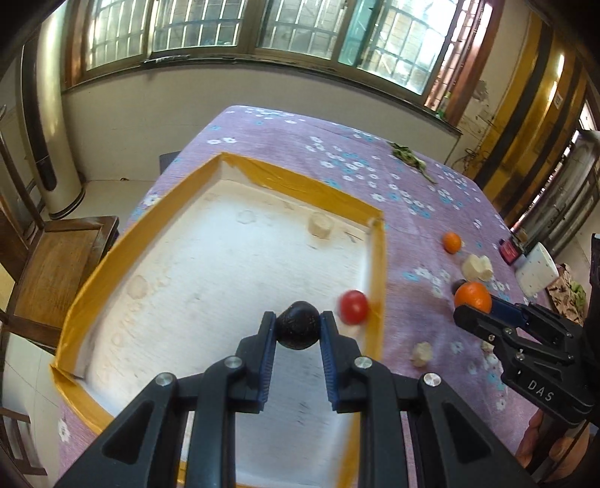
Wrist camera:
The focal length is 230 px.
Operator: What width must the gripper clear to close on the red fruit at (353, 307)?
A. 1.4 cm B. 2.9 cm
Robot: B. 2.9 cm
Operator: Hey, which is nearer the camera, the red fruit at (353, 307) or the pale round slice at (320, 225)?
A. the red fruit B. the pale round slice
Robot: A. the red fruit
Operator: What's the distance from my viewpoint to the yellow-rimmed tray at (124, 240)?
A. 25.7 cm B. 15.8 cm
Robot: B. 15.8 cm
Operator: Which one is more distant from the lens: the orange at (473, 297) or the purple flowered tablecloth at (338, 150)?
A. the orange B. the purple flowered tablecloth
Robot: B. the purple flowered tablecloth
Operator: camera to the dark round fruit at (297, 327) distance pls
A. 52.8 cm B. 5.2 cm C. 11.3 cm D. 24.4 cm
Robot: C. 11.3 cm
